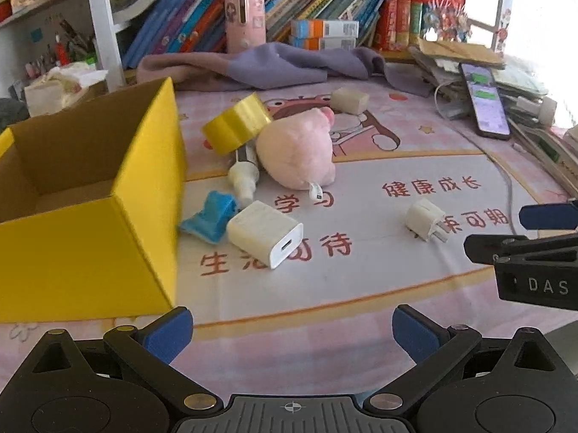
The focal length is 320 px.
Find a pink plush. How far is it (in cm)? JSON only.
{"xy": [294, 147], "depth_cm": 28.8}
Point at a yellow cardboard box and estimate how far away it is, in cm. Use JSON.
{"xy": [65, 214], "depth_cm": 14.3}
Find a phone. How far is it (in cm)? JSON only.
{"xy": [488, 108], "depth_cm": 45.1}
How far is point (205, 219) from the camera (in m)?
0.281
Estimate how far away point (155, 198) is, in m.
0.220
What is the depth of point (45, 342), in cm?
7.1
